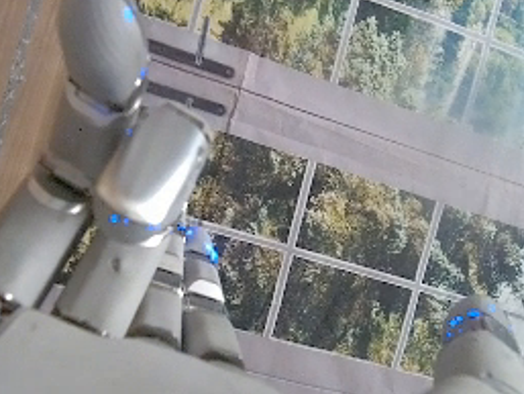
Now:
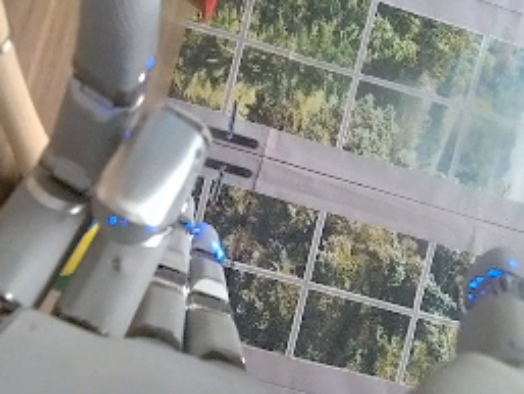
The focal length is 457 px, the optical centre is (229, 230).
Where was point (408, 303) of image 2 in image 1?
[410, 274]
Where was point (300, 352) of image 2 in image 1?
[281, 331]
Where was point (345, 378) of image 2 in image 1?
[334, 363]
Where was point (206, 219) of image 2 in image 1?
hidden
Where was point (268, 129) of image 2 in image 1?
[246, 55]
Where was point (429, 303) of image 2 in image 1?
[433, 274]
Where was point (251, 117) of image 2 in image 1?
[226, 38]
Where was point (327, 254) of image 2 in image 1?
[316, 213]
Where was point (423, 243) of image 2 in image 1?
[428, 204]
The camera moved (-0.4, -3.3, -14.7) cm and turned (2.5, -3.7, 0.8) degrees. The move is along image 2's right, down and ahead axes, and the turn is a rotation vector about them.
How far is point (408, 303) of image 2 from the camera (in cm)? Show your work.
Same point in image 1: (410, 274)
Lens distortion: small, but non-square pixels can throw off triangulation
Depth by eye ~ 78.0 cm
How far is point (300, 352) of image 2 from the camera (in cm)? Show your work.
Same point in image 1: (281, 331)
Lens distortion: small, but non-square pixels can throw off triangulation
Depth by eye ~ 76.7 cm
